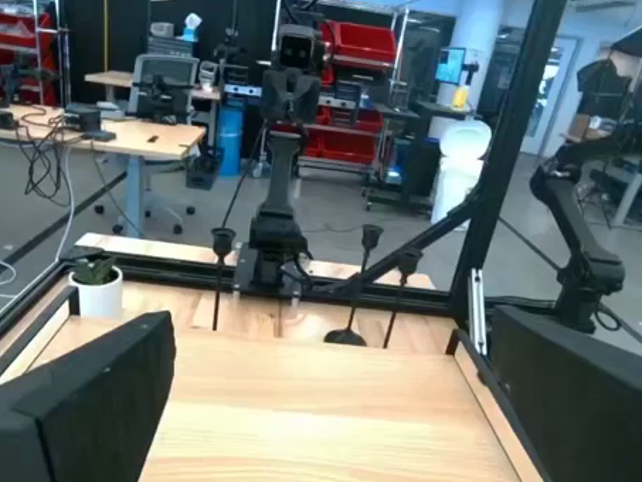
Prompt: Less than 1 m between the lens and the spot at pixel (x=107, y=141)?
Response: no

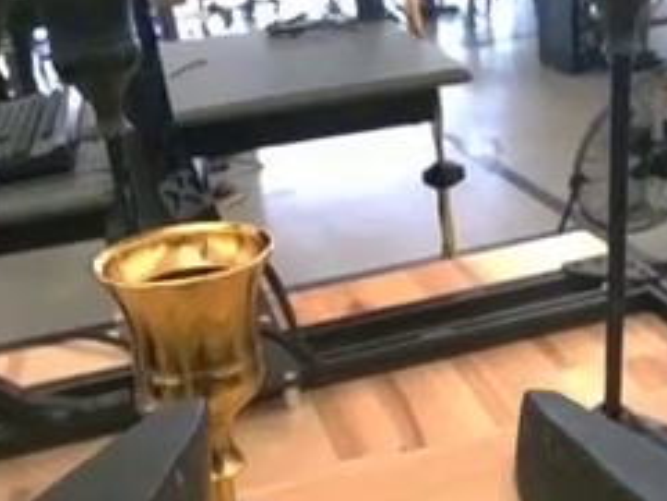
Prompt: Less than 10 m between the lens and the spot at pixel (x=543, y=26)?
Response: yes

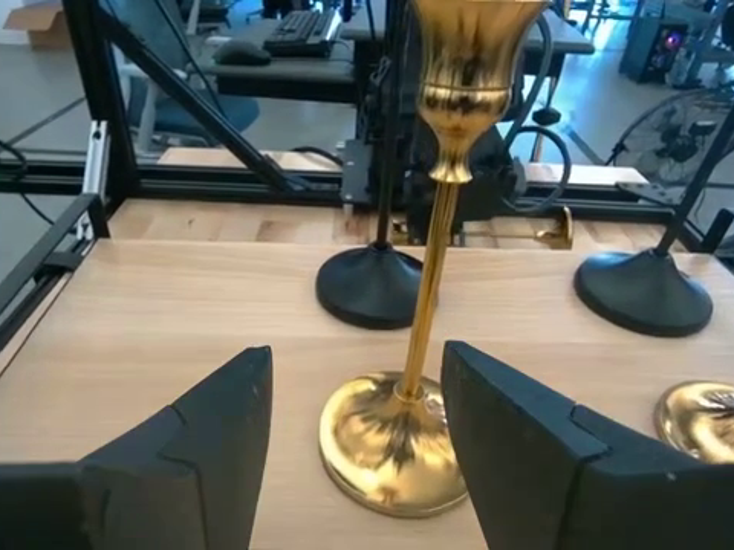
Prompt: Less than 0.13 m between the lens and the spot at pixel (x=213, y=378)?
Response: yes

